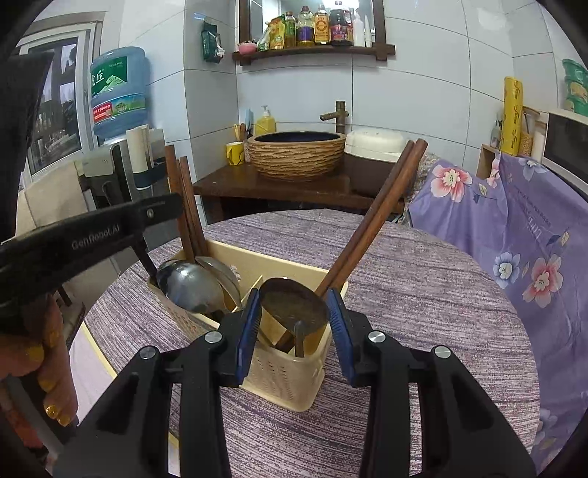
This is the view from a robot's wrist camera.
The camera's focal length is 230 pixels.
- Next: point (386, 87) or the dark metal ladle at (294, 305), which is closer to the camera?
- the dark metal ladle at (294, 305)
- Find the real distance, not the image one, between point (386, 87) and the dark metal ladle at (294, 305). Give it in centimeters. Roughly is fine.
- 108 centimetres
- So how far away from us is point (320, 352) in this picture? Give it in centimeters. Roughly is fine.
- 11 centimetres
- Give me the depth of point (473, 307). Give it in centimeters. Roughly is fine.
- 27 centimetres
- Point (360, 133) farther than point (298, 243) by? Give it in centimeters. Roughly is fine.
- 13 centimetres
